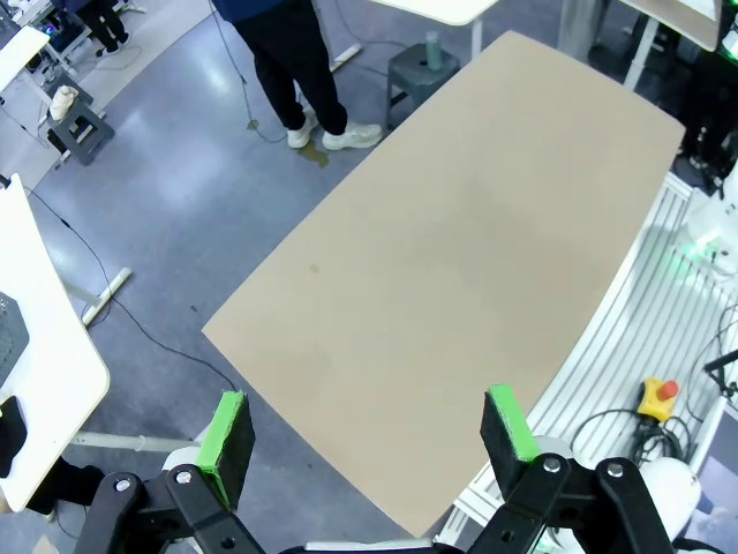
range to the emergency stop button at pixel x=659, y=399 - 70.7 cm.
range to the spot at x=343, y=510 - 145.0 cm.
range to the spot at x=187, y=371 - 177.7 cm.
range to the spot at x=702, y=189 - 169.7 cm.
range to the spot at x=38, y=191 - 252.5 cm.
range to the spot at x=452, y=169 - 89.6 cm.
